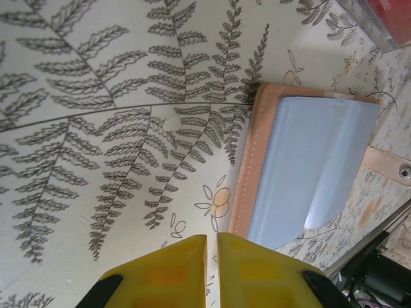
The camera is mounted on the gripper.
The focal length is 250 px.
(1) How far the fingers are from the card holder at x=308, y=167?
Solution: Approx. 8.1 centimetres
